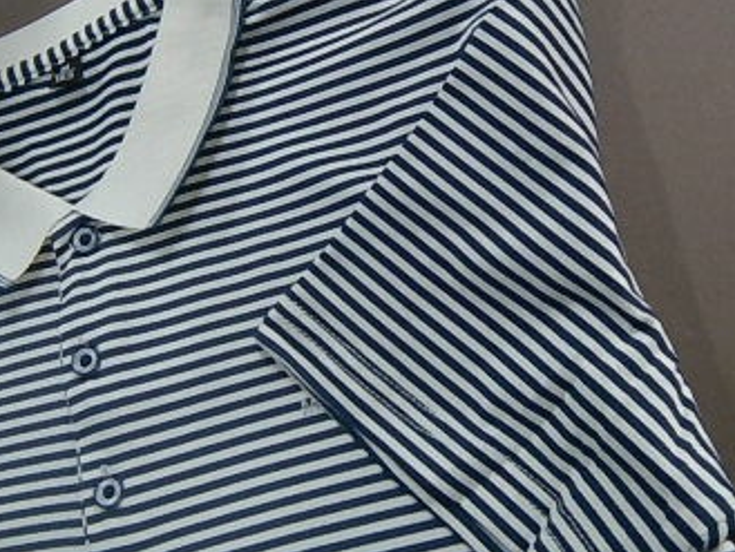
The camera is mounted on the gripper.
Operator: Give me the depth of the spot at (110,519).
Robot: Depth: 38.3 centimeters.
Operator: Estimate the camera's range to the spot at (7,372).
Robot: Depth: 42.2 centimeters.
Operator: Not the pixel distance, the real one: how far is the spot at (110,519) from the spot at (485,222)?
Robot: Just about 17.2 centimeters.
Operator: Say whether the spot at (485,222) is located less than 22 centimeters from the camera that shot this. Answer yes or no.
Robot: No.
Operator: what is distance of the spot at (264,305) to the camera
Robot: Its depth is about 38.2 centimeters.
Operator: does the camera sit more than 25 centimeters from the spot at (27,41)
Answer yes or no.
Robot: Yes.
